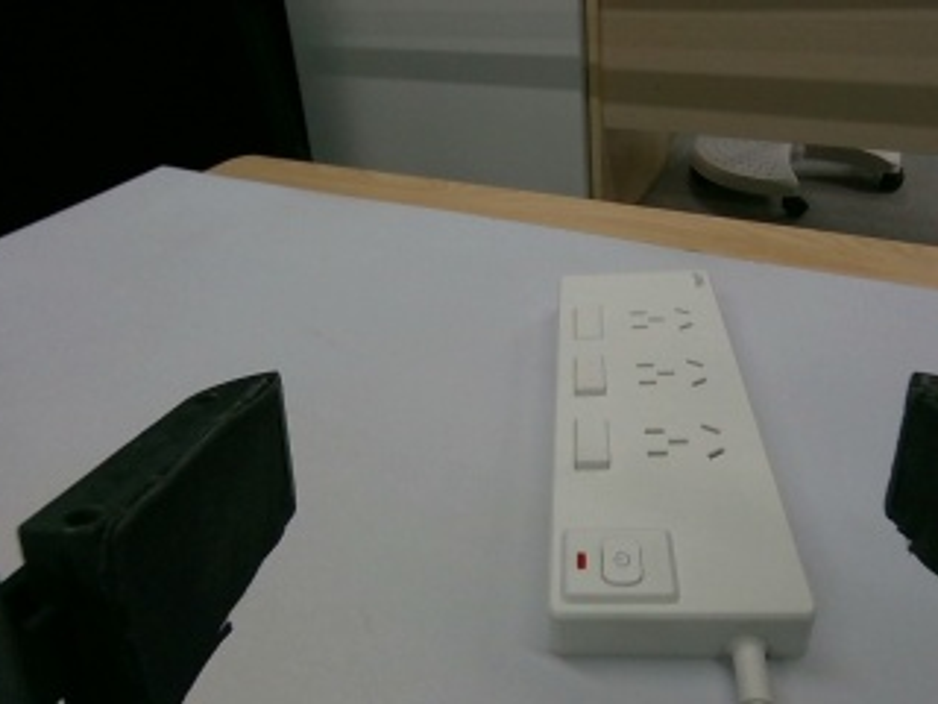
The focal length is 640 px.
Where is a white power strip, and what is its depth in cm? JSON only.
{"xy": [678, 579], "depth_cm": 21.2}
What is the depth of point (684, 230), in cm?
50.5
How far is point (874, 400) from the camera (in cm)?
30.5
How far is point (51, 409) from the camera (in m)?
0.351
